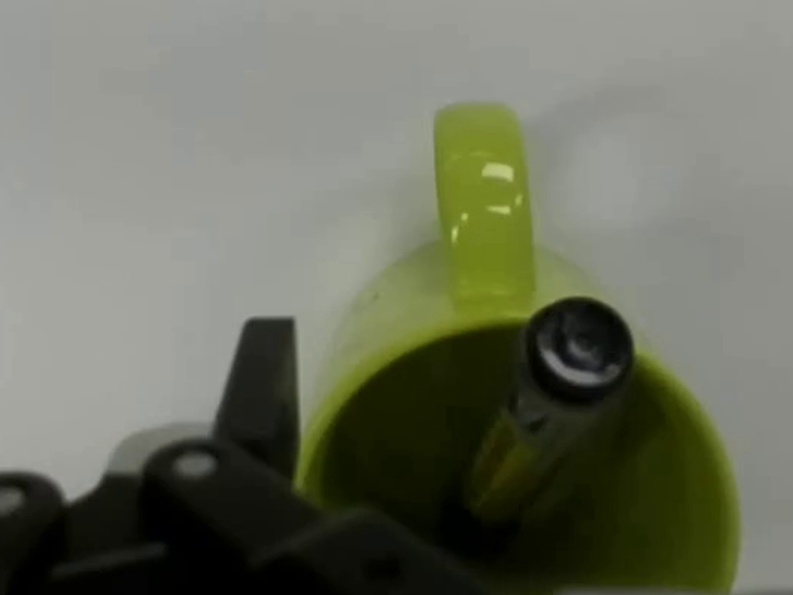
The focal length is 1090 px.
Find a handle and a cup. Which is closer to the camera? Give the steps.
Handle: at (482, 178), depth: about 22.0 cm
Cup: at (634, 528), depth: about 24.7 cm
Comparison: 22.0 < 24.7
Closer: handle
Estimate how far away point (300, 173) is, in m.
0.287
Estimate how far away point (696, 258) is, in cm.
28.8
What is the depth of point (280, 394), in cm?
13.5
